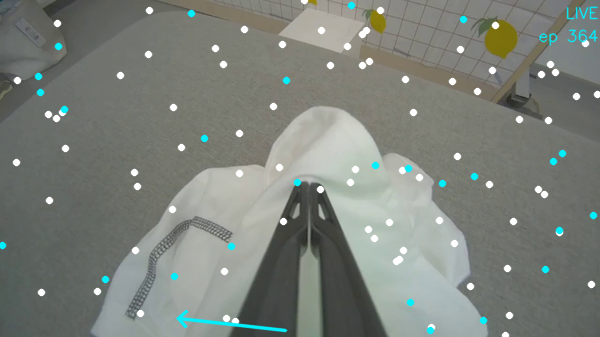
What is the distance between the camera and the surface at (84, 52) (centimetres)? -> 101
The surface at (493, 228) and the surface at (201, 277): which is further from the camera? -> surface at (493, 228)
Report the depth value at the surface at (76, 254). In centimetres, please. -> 20
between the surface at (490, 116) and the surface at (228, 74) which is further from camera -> surface at (228, 74)
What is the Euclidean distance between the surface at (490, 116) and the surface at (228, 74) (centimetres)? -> 32
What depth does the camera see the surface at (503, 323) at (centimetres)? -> 16
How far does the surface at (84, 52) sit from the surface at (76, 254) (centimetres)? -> 129
